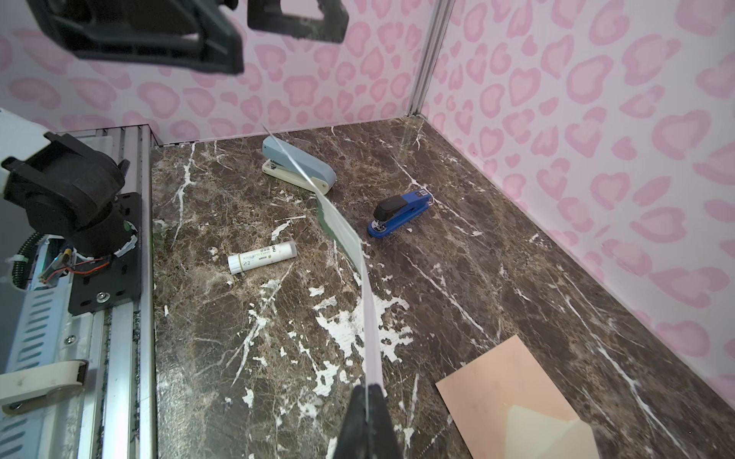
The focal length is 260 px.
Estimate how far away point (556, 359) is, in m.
0.384
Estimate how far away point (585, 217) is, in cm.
51.7
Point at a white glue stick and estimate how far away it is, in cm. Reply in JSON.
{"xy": [279, 252], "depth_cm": 39.7}
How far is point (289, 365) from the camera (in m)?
0.323
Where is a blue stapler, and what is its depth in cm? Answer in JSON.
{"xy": [396, 209], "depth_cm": 45.0}
